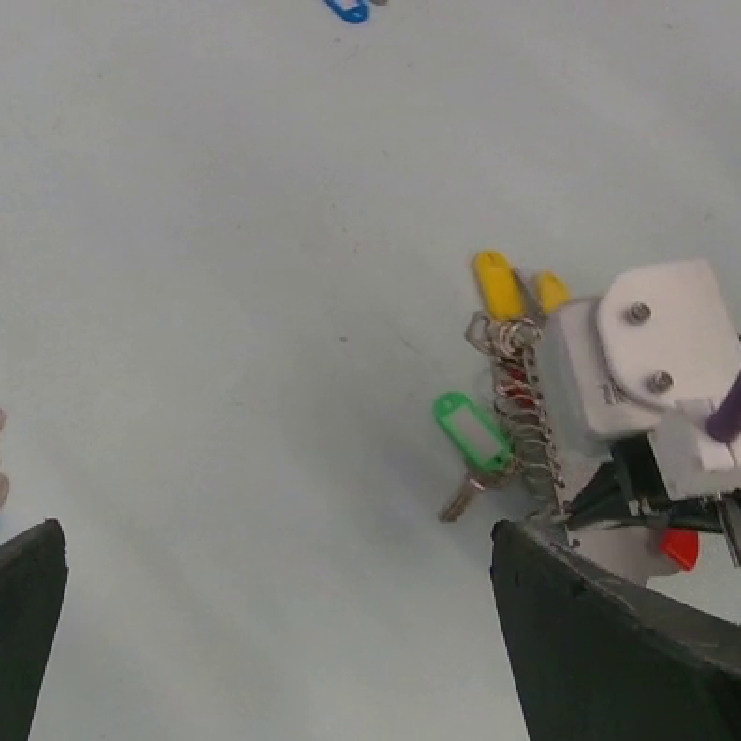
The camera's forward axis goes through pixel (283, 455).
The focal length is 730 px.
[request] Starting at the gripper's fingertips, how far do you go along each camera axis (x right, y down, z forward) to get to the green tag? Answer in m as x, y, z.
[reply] 0.099, -0.035, 0.238
